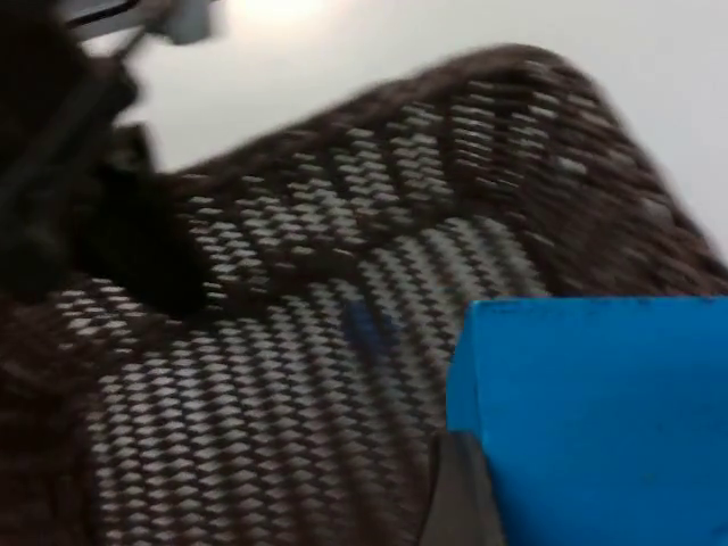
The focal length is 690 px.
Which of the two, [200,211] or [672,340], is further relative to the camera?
[200,211]

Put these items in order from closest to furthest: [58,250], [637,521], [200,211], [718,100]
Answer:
[637,521] < [58,250] < [200,211] < [718,100]

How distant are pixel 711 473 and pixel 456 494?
0.121 feet

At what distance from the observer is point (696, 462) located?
0.098 metres

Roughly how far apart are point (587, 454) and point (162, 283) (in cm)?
22.2

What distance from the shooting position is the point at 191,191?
1.165 feet

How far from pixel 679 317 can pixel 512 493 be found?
3.9 cm

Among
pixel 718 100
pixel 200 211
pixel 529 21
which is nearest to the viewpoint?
pixel 200 211

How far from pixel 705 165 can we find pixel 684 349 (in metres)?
0.441

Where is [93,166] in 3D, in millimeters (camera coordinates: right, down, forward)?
(-90, -42, 233)

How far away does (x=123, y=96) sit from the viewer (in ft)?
0.753

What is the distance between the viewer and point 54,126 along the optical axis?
0.718 ft

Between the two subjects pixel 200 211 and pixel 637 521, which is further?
pixel 200 211

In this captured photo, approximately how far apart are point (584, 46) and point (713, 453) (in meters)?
0.524

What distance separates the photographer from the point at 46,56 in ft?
0.692

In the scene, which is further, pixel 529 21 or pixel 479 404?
pixel 529 21

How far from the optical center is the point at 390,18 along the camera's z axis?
59.9 centimetres

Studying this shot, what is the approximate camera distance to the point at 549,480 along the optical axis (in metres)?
0.098

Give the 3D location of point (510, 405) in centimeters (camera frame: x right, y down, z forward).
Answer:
(2.2, 1.7, 10.3)

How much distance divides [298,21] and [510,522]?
1.923 ft

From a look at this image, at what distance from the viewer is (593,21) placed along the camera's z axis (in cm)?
56.9

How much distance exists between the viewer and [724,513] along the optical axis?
96mm

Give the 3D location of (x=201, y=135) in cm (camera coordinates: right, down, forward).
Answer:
(-13.0, -12.7, 56.2)
